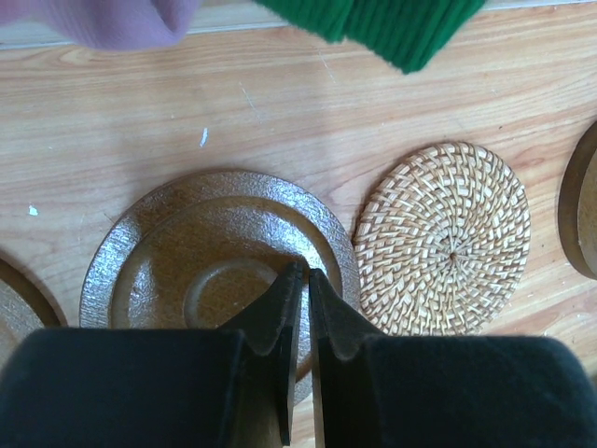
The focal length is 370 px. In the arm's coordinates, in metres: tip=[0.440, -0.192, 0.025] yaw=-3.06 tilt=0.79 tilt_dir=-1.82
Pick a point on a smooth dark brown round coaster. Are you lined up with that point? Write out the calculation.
Smooth dark brown round coaster: at (210, 237)
Going straight down, the gripper lands at: (294, 265)
Gap right in the picture ≈ -0.037 m
Gap up in the picture ≈ 0.015 m
Picture right, in the arm's axes = (cos(yaw), sin(yaw)) = (cos(-3.06), sin(-3.06)) = (-0.997, -0.082)
Picture up, in the arm's axes = (-sin(yaw), cos(yaw)) = (0.082, -0.997)
Move = gap right × picture right + gap up × picture up = -0.037 × (-0.997, -0.082) + 0.015 × (0.082, -0.997) = (0.038, -0.012) m
Target = tip + move = (0.440, -0.192) + (0.038, -0.012) = (0.478, -0.204) m
Distance to move = √(0.038² + (-0.012)²) = 0.040 m
Lined up (within 0.02 m)? 0.040 ≥ 0.02, so no
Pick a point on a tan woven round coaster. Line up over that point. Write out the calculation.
Tan woven round coaster: at (442, 240)
Going straight down, the gripper lands at: (294, 265)
Gap right in the picture ≈ 0.076 m
Gap up in the picture ≈ 0.010 m
Picture right, in the arm's axes = (cos(yaw), sin(yaw)) = (cos(-3.06), sin(-3.06)) = (-0.997, -0.082)
Picture up, in the arm's axes = (-sin(yaw), cos(yaw)) = (0.082, -0.997)
Move = gap right × picture right + gap up × picture up = 0.076 × (-0.997, -0.082) + 0.010 × (0.082, -0.997) = (-0.075, -0.016) m
Target = tip + move = (0.440, -0.192) + (-0.075, -0.016) = (0.365, -0.208) m
Distance to move = √((-0.075)² + (-0.016)²) = 0.077 m
Lined up before moving (within 0.02 m)? 0.077 ≥ 0.02, so no
